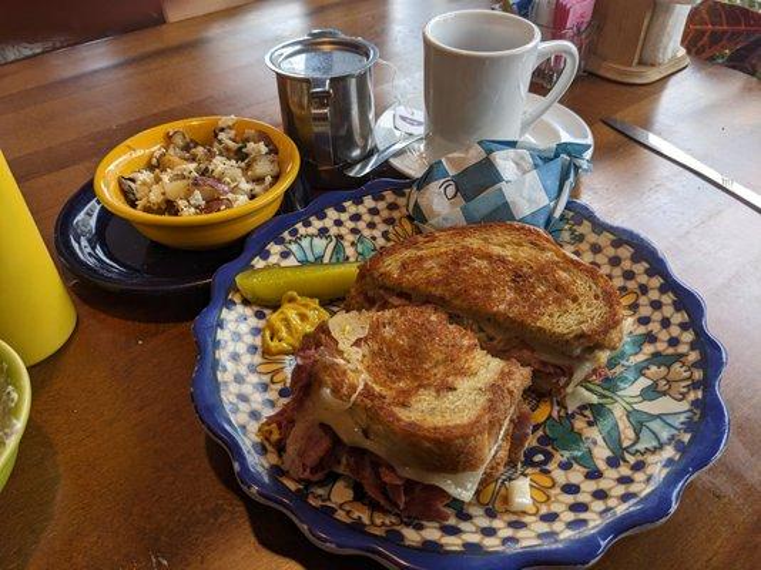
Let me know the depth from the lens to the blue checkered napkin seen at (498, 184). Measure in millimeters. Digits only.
533
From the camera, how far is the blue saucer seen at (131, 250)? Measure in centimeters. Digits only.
54.8
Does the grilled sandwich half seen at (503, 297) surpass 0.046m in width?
yes
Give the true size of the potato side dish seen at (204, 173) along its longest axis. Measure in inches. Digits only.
3.9
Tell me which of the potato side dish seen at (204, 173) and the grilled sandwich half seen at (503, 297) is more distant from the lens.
potato side dish
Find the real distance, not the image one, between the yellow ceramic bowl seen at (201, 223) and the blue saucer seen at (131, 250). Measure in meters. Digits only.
0.067
